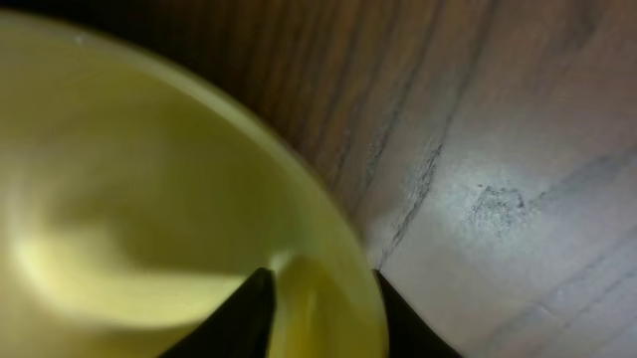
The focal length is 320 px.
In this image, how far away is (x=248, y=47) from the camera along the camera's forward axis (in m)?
0.08

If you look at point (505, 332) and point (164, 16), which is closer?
point (164, 16)

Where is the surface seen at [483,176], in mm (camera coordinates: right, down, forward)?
(50, 0, 95)

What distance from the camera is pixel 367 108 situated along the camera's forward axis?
8.8cm

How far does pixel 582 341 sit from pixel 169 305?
0.485 ft

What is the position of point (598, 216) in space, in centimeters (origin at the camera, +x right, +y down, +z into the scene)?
(8.9, 1.2, 10.0)

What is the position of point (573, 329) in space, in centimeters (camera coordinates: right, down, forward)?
(9.3, 5.5, 11.6)

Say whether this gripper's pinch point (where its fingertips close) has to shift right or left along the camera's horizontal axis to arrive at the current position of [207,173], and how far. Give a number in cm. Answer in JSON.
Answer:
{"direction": "left", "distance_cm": 3.0}

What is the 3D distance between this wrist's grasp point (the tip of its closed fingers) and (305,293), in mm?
7

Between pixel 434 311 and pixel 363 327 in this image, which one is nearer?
pixel 363 327

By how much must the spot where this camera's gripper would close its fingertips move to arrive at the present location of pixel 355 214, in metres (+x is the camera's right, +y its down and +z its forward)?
(0.012, -0.024, 0.004)

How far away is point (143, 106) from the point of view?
3.26 inches

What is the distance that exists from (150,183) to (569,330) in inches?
5.94

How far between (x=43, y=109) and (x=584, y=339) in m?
0.19

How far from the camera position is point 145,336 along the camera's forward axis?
10.9 centimetres

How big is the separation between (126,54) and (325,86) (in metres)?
0.05

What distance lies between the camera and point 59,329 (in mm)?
105

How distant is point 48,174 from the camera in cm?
8.9

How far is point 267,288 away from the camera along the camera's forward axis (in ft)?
0.28

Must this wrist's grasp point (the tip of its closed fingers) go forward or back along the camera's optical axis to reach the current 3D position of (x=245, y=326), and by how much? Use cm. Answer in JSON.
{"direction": "back", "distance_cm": 3.1}

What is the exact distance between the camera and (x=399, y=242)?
0.10m

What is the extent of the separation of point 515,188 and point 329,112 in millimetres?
60

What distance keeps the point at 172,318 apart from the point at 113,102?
0.07 metres

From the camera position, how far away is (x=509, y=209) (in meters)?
0.10
